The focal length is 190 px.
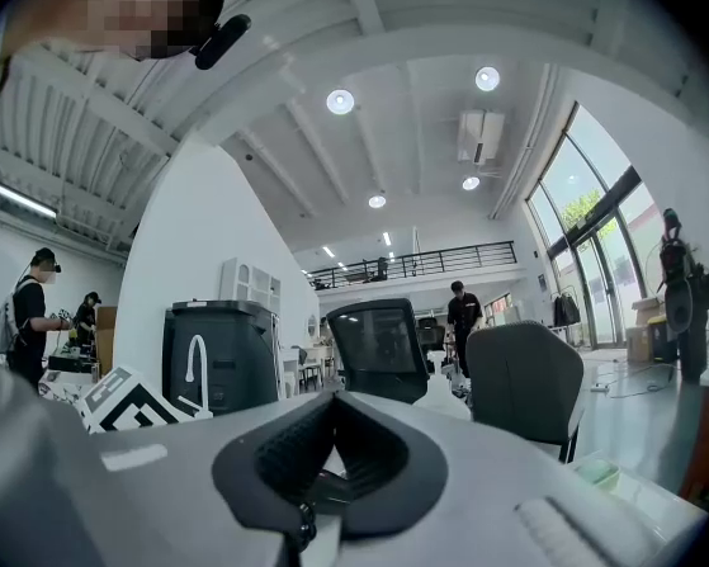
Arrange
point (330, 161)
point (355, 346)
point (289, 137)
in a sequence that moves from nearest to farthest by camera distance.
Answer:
point (355, 346) < point (289, 137) < point (330, 161)

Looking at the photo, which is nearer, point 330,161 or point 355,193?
point 330,161

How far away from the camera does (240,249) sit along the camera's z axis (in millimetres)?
2477

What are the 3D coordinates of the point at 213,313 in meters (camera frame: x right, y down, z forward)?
(-0.709, 0.147, 0.808)

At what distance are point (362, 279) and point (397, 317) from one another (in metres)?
6.043

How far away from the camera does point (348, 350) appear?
96.8 cm

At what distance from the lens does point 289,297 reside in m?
3.558

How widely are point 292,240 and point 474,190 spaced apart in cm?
679.0

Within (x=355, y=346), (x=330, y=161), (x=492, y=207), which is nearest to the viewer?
(x=355, y=346)

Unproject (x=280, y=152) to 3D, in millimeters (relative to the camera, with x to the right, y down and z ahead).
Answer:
(-2036, -3824, 4731)

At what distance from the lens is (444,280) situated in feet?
19.022

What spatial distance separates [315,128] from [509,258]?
7105mm

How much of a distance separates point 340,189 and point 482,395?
6599 mm

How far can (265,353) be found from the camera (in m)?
0.960

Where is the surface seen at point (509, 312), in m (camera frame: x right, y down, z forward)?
(5.357, 0.919, 5.674)

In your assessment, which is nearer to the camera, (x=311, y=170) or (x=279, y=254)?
(x=279, y=254)

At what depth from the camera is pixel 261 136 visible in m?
4.158

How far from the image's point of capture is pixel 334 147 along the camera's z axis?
193.04 inches

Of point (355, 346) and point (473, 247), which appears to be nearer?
point (355, 346)

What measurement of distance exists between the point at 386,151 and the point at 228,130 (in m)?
4.945

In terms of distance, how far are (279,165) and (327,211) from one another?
2.436 metres

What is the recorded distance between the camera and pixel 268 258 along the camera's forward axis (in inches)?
123.05

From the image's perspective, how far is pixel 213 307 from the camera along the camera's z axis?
79.1 cm
